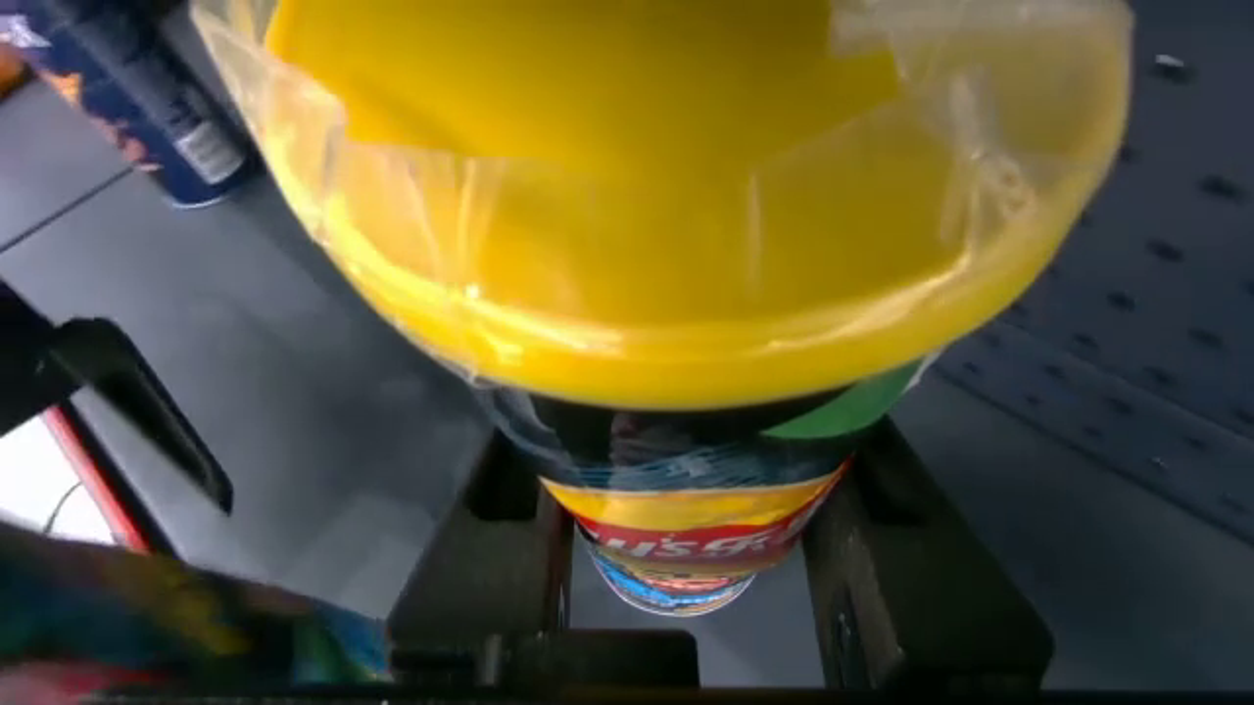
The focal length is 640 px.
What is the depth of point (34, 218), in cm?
44.0
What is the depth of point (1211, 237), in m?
0.170
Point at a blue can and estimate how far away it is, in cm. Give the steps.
Pixel: (89, 42)
Endpoints: (94, 120), (166, 45)
Size in the image = sqrt((166 - 94)**2 + (120 - 45)**2) = 104 px
Actual size ~ 5.7 cm
Depth = focal length * actual size / size in the image = 640 * 5.7 / 104 = 35.1 cm
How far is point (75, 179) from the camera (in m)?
0.459
